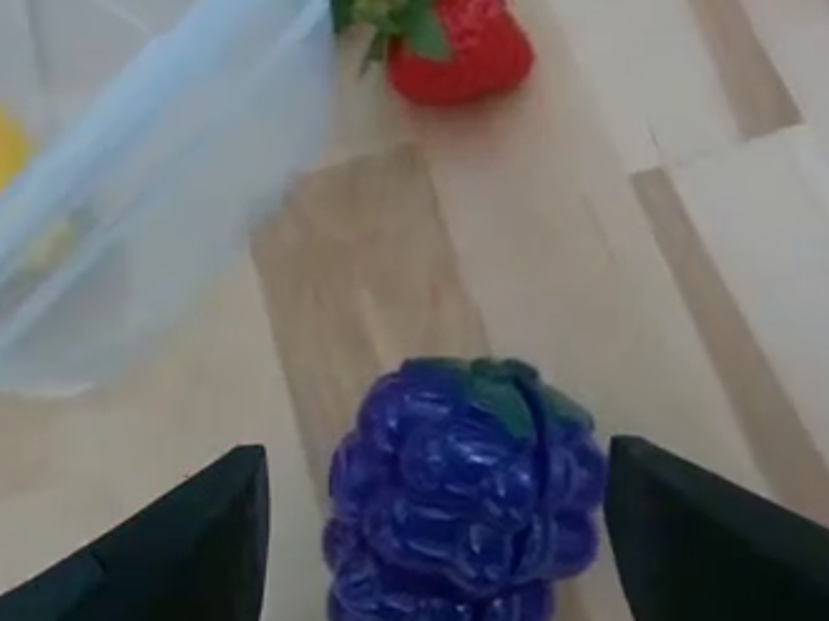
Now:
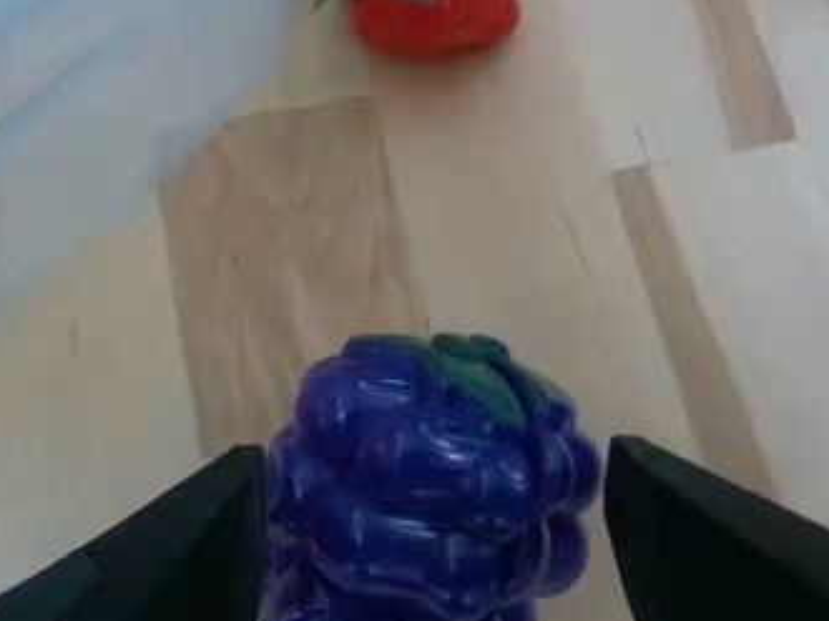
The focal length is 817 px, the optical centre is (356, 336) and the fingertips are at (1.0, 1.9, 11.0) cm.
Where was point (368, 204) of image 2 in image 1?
[422, 233]
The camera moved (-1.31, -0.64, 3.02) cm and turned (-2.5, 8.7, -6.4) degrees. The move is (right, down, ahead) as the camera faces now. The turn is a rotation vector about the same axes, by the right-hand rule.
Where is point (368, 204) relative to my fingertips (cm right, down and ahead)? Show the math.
In image 1: (422, 233)
Lens distortion: small
Corrected for the turn = (422, 233) rotated by (2.5, -8.7, 6.4) degrees = (311, 198)
Disparity in x = 311 − 368 = -57 px
Pixels from centre = 311 − 356 = -45 px
Depth = (focal length × move right − pixels from centre × move ahead) ÷ disparity = (817 × (-1.31) − (-45) × 3.02) ÷ (-57) = (-1070.27 − (-135.9)) ÷ (-57) = -934.37 ÷ (-57) = 16.4 cm
Right of the camera = (x − centre x) × depth ÷ focal length = (368 − 356) × 16.4 ÷ 817 = 0.2 cm
Down from the camera = (y − centre y) × depth ÷ focal length = (204 − 336) × 16.4 ÷ 817 = -2.6 cm
From the fingertips = (right, down, depth) − fingertips = (0.2, -2.6, 16.4) − (1.0, 1.9, 11.0) = (-0.8, -4.5, 5.4) cm
Between the fingers? no
